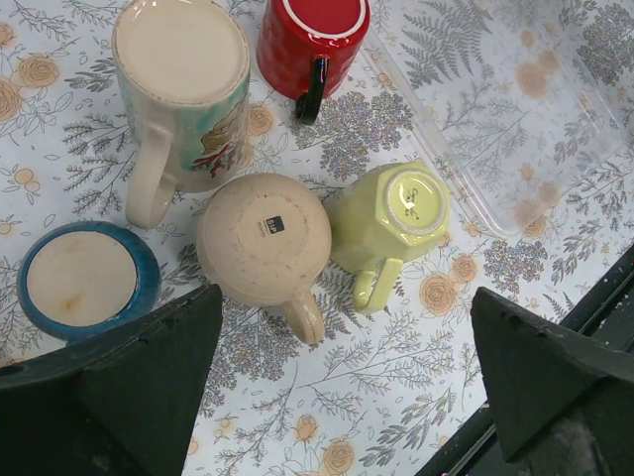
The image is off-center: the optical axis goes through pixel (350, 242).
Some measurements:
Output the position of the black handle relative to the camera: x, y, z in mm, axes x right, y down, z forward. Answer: -35, -118, 362
